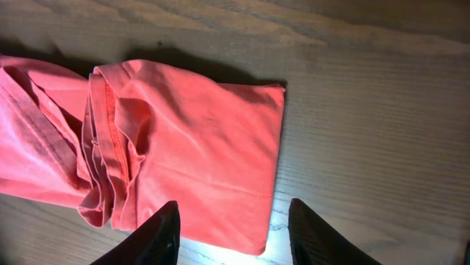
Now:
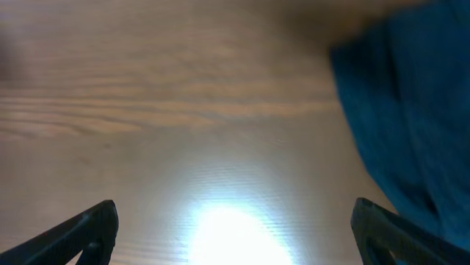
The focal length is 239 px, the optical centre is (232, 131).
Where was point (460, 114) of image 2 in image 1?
out of view
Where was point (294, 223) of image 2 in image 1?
[370, 181]
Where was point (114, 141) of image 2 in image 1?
[171, 40]
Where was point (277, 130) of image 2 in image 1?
[390, 69]
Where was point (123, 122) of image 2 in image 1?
[188, 17]
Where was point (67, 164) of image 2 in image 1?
[107, 58]
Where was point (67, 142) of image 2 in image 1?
[110, 29]
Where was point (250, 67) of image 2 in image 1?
out of view
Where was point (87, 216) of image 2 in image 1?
on the gripper
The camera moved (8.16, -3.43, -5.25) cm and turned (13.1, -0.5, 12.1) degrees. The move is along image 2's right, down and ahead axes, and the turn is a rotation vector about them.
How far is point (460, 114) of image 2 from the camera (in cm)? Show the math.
Match in image 1: out of view, so can't triangulate
Depth ≈ 22.8 cm
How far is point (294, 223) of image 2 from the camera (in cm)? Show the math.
Match in image 1: (370, 181)
Lens distortion: small
Without the rotation = (370, 181) rotated by (-13.1, 0.5, -12.1) degrees = (396, 208)
Disparity in x = 396 - 294 = 102 px
Pixels from centre = 396 - 232 = 164 px
Depth = (focal length * move right - pixels from centre * move ahead) / disparity = (239 * 8.16 - 164 * (-5.25)) / 102 = (1950.24 - (-861)) / 102 = 2811.24 / 102 = 27.6 cm
